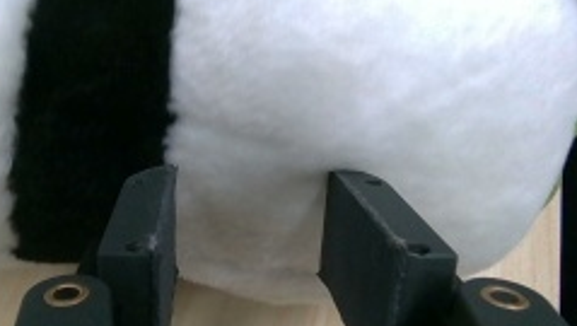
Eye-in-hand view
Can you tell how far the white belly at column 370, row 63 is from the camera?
11.0 centimetres
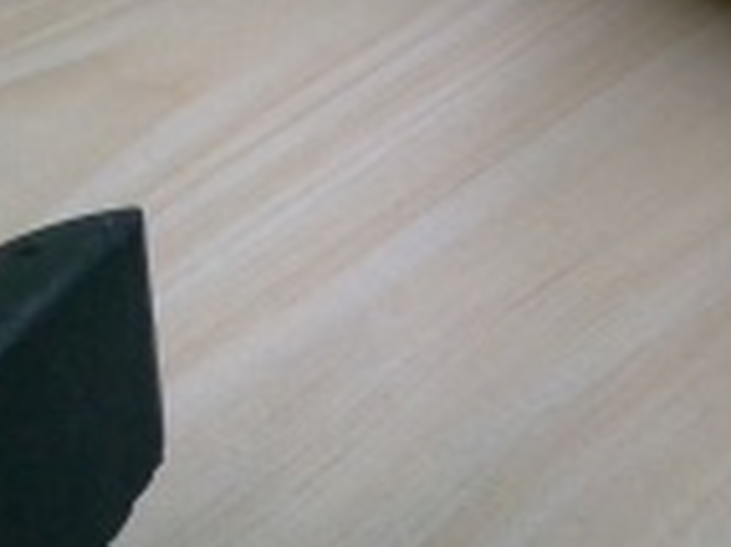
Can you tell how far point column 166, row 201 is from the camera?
19.5 centimetres
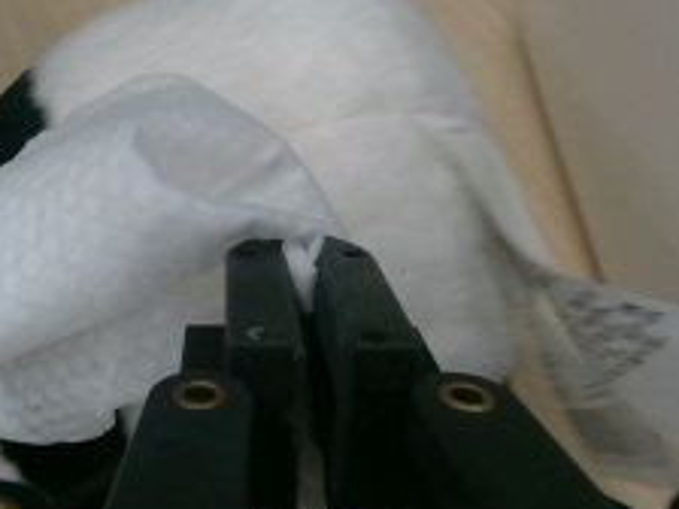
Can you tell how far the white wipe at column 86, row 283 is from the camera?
9.3 centimetres
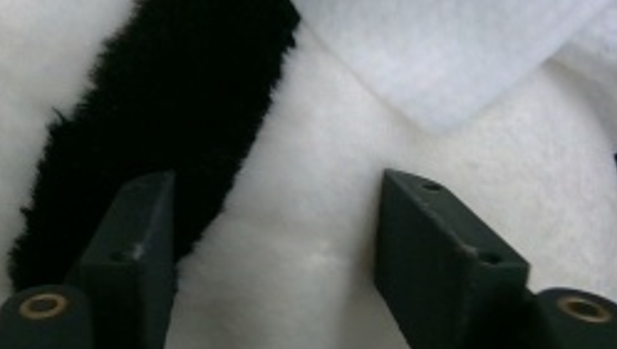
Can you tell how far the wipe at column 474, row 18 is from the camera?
13.3 centimetres
